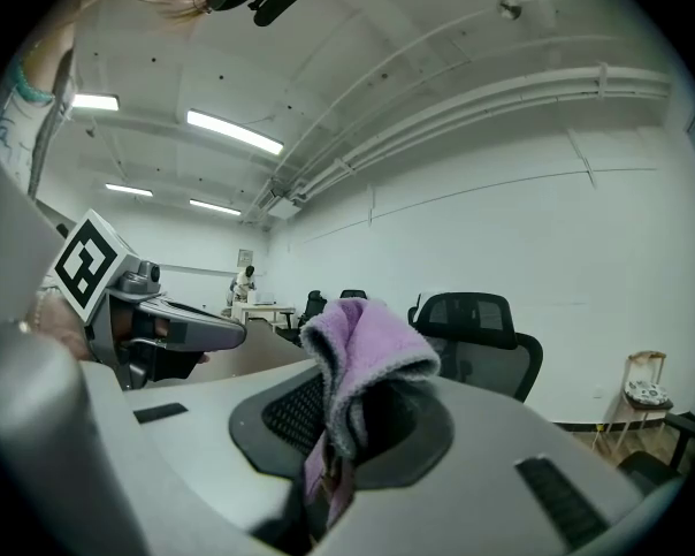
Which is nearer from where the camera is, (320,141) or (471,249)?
(471,249)

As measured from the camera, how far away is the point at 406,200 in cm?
191.1

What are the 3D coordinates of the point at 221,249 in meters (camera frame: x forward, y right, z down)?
(4.247, -3.530, -0.789)

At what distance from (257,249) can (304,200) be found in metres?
2.79

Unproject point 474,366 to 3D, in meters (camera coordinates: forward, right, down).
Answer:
(0.478, 0.429, 0.304)

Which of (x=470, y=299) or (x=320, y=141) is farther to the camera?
(x=320, y=141)

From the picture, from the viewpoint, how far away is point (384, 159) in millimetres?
2209

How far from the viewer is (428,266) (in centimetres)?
165.6

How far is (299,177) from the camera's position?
280.5cm

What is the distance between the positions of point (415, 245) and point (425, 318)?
133.0 centimetres

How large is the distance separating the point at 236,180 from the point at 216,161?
0.63 m

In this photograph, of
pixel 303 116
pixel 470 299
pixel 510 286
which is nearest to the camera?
pixel 470 299

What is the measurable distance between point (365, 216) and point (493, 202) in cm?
157.1

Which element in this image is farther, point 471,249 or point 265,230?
point 265,230

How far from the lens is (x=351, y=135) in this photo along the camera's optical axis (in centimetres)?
206.7

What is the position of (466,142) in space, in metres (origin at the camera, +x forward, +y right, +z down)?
(1.377, 1.300, -1.481)

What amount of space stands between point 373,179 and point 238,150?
2294mm

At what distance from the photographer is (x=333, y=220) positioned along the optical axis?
289.5 cm

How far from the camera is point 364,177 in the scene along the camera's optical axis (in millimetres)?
2471

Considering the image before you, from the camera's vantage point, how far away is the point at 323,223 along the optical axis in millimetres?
3087

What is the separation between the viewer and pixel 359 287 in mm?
2308

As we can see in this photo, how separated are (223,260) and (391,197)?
4.67m

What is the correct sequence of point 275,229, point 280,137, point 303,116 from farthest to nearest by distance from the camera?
1. point 275,229
2. point 280,137
3. point 303,116
